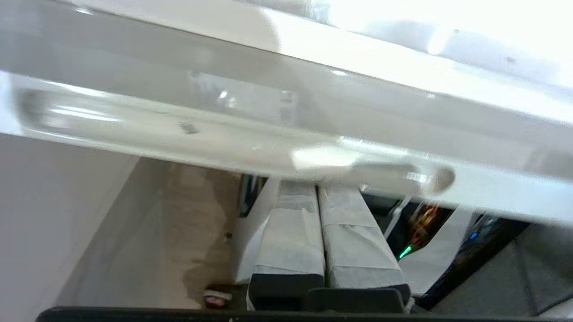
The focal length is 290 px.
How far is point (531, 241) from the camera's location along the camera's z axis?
2.947 feet

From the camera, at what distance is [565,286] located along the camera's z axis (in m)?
0.774

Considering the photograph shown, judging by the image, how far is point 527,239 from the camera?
0.911 meters

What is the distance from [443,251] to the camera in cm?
67.0

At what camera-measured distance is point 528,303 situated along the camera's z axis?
83.5cm

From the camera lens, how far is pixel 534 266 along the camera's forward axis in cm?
85.9

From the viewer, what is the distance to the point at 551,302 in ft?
2.585

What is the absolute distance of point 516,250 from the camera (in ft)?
3.041

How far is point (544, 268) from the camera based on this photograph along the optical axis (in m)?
0.834
